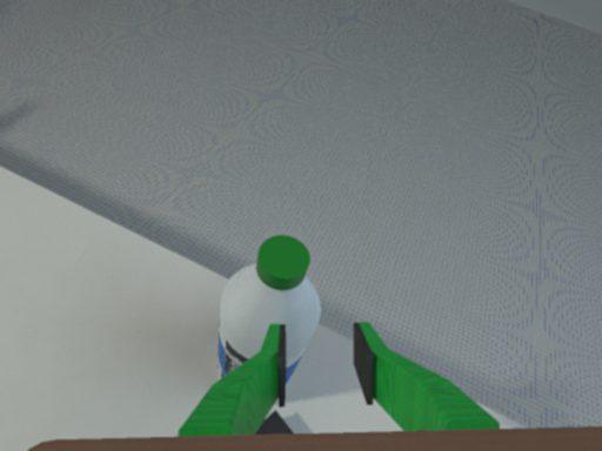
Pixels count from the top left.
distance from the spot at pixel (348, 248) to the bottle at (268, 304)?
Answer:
Best guess: 117 centimetres.
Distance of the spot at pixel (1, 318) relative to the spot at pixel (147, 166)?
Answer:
Estimated: 119 centimetres.
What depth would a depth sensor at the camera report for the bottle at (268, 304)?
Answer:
Its depth is about 23 centimetres.
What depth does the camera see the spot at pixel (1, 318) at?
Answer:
Roughly 35 centimetres.
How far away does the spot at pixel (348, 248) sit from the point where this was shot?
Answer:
The depth is 138 centimetres.
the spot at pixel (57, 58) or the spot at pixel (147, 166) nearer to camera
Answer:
The spot at pixel (147, 166), by the look of it.
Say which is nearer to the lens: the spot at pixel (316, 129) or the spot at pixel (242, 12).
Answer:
The spot at pixel (316, 129) is in front.
